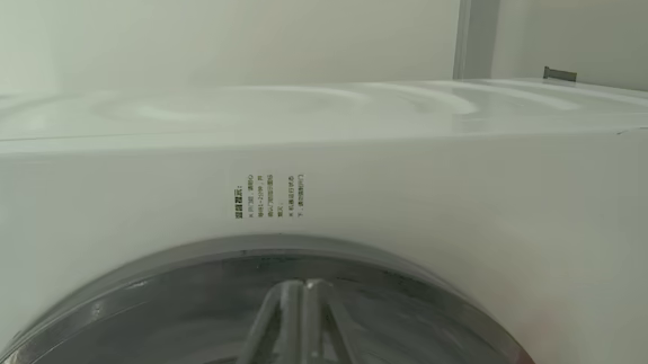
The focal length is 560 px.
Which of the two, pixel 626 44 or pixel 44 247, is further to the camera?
pixel 626 44

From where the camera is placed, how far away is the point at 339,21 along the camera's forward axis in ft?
3.422

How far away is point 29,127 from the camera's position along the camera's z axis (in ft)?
1.468

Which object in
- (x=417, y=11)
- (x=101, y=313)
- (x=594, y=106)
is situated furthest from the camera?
(x=417, y=11)

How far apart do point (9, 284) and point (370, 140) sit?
270 millimetres

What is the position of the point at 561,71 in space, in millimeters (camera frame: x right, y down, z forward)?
(370, -169, 904)

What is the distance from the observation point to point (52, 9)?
0.956 metres

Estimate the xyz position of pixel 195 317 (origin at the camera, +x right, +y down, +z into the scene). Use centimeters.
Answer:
(-9.0, 9.3, 37.7)

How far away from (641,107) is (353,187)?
32.4 centimetres

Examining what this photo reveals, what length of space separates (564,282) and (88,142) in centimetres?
37.7

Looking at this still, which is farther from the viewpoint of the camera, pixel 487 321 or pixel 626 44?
pixel 626 44

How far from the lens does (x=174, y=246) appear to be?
0.390 meters

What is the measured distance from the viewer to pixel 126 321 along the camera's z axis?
37.1 centimetres

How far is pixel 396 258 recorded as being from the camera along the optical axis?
1.327ft

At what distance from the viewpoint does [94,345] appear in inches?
14.65

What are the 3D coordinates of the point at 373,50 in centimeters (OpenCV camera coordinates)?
(9.0, -23.6, 107.1)

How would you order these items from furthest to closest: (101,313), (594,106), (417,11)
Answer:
(417,11) > (594,106) > (101,313)

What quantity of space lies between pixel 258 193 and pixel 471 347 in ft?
0.640

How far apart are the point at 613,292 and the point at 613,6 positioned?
47.8 cm

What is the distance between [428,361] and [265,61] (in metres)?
0.740

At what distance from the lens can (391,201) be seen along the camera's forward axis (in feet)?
1.342

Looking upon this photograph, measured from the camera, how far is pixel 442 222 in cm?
41.8
